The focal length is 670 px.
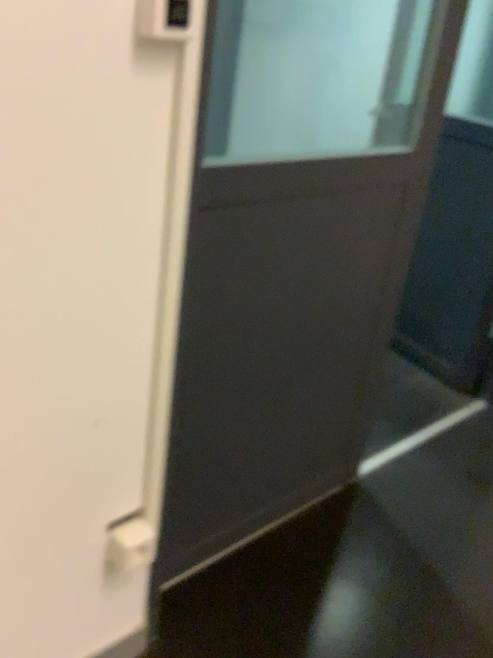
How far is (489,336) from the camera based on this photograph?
276 cm

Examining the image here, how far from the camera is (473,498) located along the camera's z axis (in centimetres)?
210

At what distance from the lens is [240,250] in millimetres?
1389

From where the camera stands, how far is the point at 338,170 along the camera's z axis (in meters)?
1.49

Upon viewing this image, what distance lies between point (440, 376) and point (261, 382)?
55.9 inches

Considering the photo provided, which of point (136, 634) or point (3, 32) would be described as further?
point (136, 634)

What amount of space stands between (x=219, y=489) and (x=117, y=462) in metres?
0.56

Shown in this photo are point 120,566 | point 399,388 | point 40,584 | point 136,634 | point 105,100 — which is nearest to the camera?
point 105,100

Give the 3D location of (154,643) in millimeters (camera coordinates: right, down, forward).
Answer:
(-206, 701, 1504)

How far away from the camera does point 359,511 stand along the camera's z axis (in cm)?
205

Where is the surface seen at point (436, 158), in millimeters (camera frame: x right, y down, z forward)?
(756, -679, 2654)

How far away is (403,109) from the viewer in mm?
1683

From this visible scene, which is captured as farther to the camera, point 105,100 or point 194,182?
point 194,182

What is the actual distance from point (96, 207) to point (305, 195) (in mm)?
618

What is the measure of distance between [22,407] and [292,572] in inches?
40.5

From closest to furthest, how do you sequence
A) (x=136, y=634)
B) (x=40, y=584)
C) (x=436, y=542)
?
1. (x=40, y=584)
2. (x=136, y=634)
3. (x=436, y=542)

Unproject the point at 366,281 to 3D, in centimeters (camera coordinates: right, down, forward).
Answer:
(32, -13, 178)

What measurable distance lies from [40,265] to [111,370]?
0.25 meters

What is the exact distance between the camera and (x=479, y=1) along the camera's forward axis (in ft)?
8.08

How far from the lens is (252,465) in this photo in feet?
5.77

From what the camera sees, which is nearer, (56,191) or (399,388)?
(56,191)

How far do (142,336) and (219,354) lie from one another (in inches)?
14.7

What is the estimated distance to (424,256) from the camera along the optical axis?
108 inches
